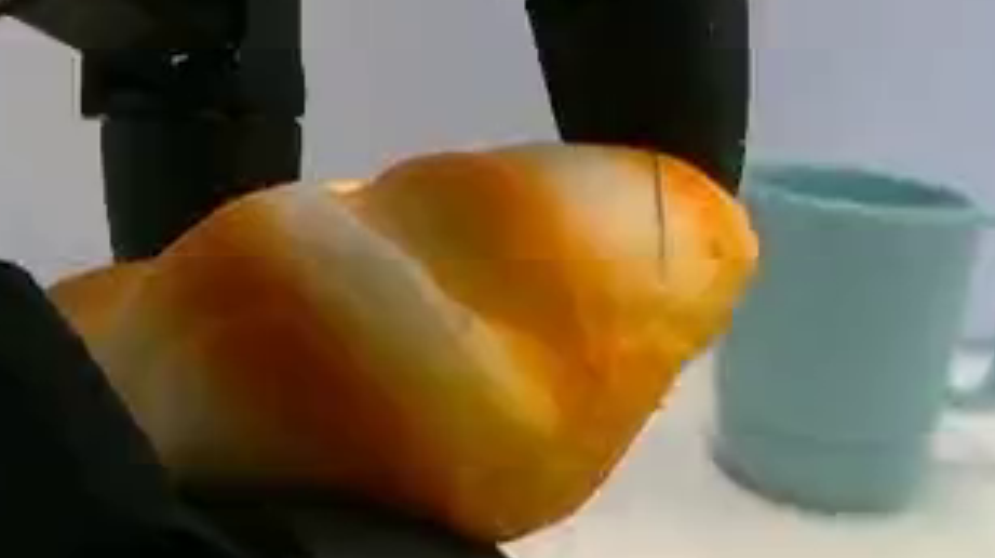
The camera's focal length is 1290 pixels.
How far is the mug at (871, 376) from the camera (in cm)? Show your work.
Real size ≈ 10.0 cm
Edge pixels: (851, 507), (902, 180)
Size in pixels = sqrt((902 - 851)^2 + (507 - 180)^2) = 331 px
Depth = focal length * real size / size in pixels = 1290 * 10.0 / 331 = 39.0 cm
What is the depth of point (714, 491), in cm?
37.7
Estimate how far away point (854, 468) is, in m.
0.370
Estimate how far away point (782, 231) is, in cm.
36.0
